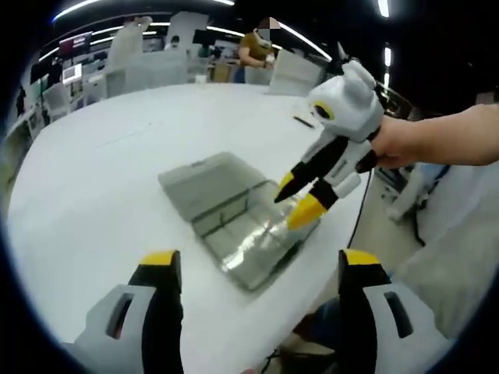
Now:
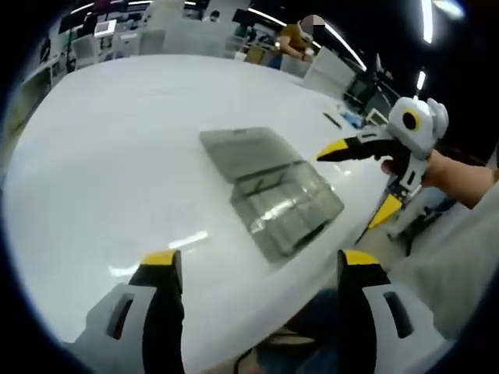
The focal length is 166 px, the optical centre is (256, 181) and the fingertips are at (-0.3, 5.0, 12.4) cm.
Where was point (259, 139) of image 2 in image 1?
[219, 167]
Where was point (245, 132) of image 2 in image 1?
[204, 163]
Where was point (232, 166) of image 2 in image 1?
[193, 204]
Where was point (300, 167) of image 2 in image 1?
[265, 187]
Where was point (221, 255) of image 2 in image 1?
[195, 298]
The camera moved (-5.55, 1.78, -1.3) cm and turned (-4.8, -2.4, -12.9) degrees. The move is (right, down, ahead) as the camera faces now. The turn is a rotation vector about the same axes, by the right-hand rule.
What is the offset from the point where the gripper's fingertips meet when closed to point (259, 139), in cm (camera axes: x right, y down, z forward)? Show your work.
Match in image 1: (219, 167)
Lens distortion: small
Corrected for the turn = (219, 167) rotated by (4.8, 2.4, 12.9) degrees = (231, 146)
Shift in x = 231 - 259 = -28 px
Pixels from centre = 231 - 256 = -25 px
Depth = (focal length * move right - pixels from centre * move ahead) / shift = (166 * (-5.55) - (-25) * (-1.3)) / (-28) = (-921.3 - 32.5) / (-28) = -953.8 / (-28) = 34.1 cm
Right of the camera = (x - centre x) * depth / focal length = (259 - 256) * 34.1 / 166 = 0.6 cm
Down from the camera = (y - centre y) * depth / focal length = (139 - 181) * 34.1 / 166 = -8.6 cm
Offset = (right, down, depth) - fingertips = (0.6, -8.6, 34.1) - (-0.3, 5.0, 12.4) = (0.9, -13.6, 21.7) cm
Between the fingers? no
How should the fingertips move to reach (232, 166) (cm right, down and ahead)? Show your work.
Match in image 1: (193, 204)
Lens distortion: too large to triangulate
Estimated depth: about 25.2 cm
Right of the camera = (x - centre x) * depth / focal length = (232 - 256) * 25.2 / 166 = -3.6 cm
Down from the camera = (y - centre y) * depth / focal length = (166 - 181) * 25.2 / 166 = -2.3 cm
Offset = (right, down, depth) - fingertips = (-3.6, -2.3, 25.2) - (-0.3, 5.0, 12.4) = (-3.3, -7.3, 12.8) cm
Between the fingers? no
